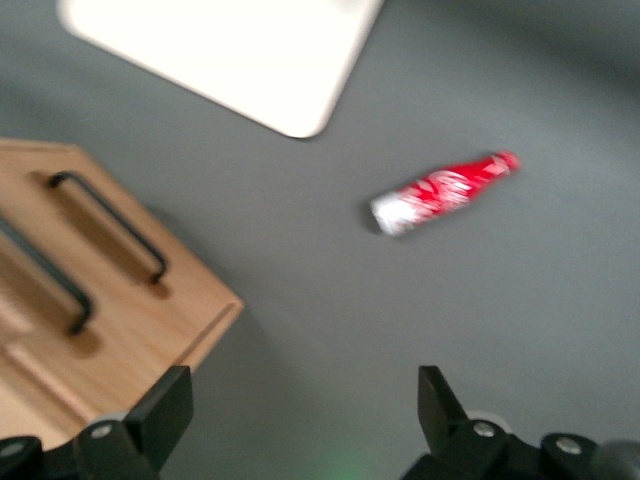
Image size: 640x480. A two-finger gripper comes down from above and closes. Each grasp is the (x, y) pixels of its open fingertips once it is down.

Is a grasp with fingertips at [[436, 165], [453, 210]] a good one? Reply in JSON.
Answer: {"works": true}

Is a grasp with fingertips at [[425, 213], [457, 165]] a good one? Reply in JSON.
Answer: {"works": false, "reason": "too_narrow"}

